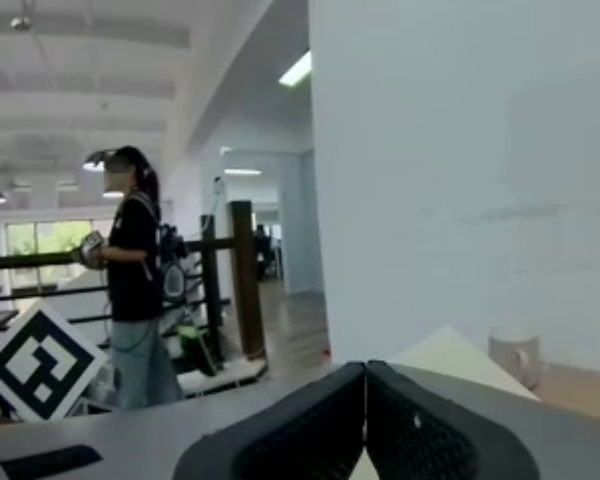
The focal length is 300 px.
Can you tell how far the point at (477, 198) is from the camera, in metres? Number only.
0.528
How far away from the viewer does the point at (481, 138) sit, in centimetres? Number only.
50.3
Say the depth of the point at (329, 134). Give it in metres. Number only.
0.976
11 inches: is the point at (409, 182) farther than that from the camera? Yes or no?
yes
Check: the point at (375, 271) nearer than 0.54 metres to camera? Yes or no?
no
